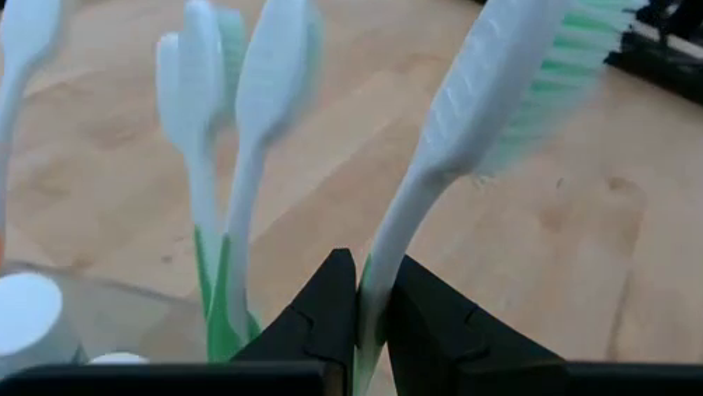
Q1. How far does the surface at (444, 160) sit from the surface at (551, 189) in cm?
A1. 30.0

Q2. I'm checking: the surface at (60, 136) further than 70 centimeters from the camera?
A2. No.

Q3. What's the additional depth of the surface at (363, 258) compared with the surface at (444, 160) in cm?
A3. 18.8

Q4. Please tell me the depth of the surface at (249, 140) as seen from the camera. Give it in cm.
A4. 9.5

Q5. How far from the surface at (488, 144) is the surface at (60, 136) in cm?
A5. 28.6

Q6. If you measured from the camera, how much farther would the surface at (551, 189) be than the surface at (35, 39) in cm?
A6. 23.0

